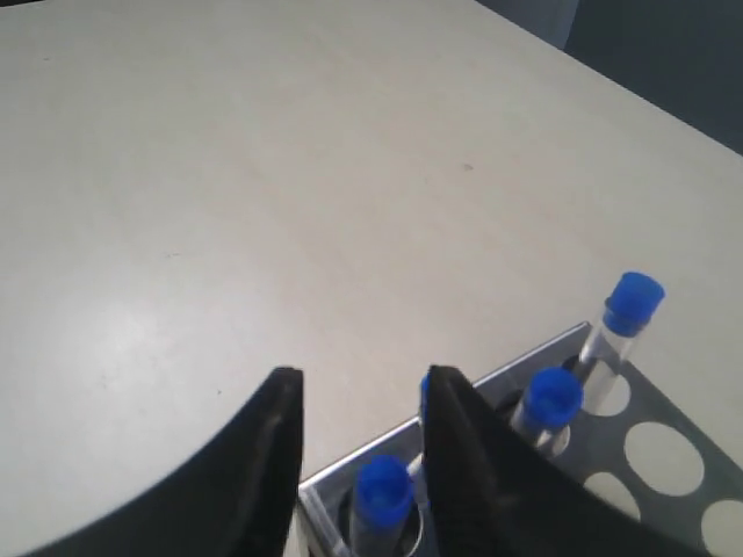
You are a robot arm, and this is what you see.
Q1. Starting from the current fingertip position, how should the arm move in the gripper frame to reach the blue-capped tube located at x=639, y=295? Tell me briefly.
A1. 0.073 m right, 0.008 m up and 0.039 m forward in the hand's frame.

